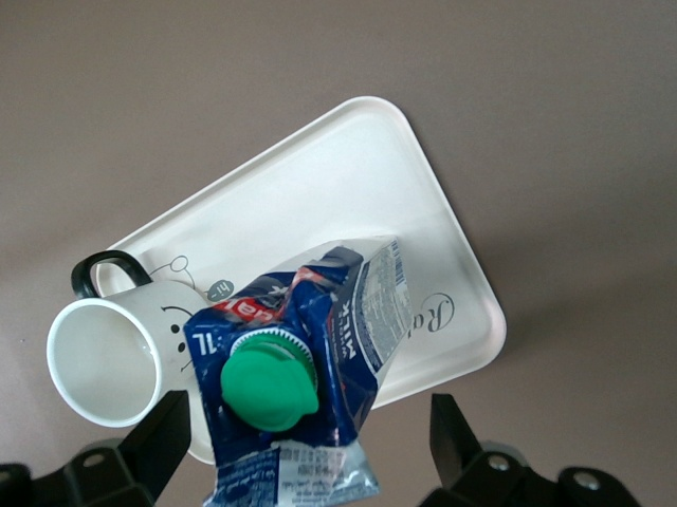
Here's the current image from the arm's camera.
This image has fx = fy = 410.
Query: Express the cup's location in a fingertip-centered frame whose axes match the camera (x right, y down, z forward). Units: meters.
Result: (-0.172, 0.021, 0.171)
